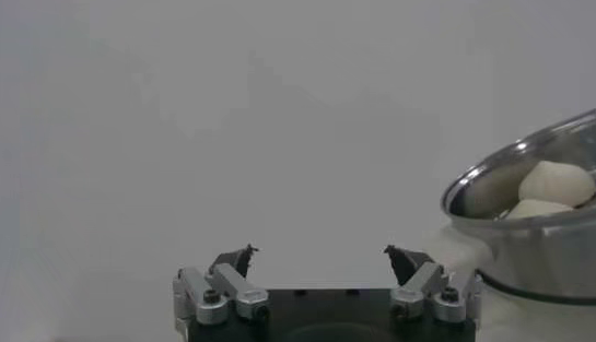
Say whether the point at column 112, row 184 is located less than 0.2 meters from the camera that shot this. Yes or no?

No

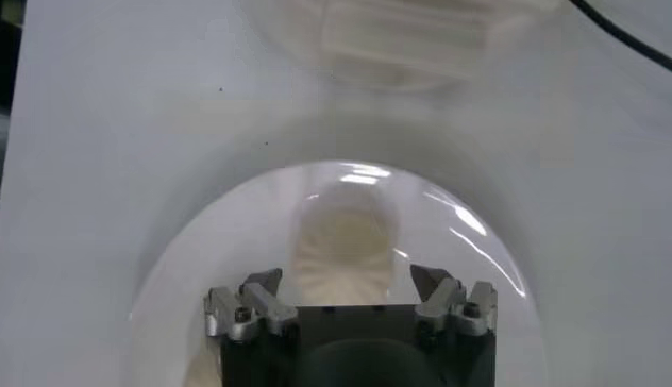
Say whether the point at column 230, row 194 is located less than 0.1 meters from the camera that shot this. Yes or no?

No

